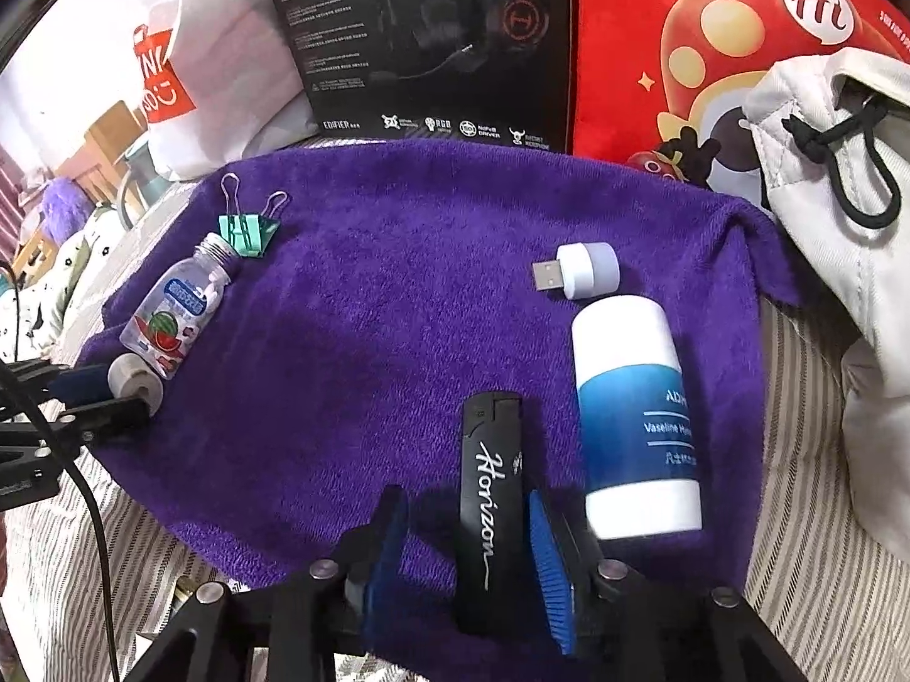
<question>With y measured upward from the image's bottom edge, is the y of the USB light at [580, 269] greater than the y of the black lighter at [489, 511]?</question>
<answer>Yes.</answer>
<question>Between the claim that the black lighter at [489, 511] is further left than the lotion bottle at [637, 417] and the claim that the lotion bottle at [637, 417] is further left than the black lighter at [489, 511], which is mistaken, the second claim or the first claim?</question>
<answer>The second claim.</answer>
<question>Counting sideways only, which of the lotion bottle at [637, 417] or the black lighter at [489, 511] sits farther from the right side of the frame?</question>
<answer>The black lighter.</answer>
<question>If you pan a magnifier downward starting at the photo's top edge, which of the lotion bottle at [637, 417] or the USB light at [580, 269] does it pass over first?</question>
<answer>The USB light.</answer>
